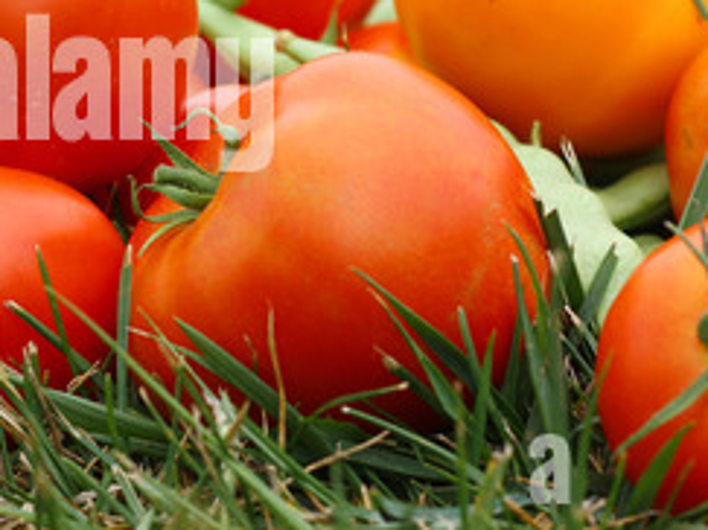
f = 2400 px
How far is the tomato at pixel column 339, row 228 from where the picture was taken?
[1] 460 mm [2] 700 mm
1
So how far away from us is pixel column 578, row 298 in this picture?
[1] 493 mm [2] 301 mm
1
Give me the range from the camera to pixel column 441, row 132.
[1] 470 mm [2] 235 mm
1
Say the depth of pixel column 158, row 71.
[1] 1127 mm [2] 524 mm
2
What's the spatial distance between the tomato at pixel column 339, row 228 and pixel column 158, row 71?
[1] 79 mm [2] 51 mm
1
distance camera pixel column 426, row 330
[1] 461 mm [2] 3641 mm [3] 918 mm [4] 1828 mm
1
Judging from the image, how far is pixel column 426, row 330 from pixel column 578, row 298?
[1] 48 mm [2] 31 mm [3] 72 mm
1
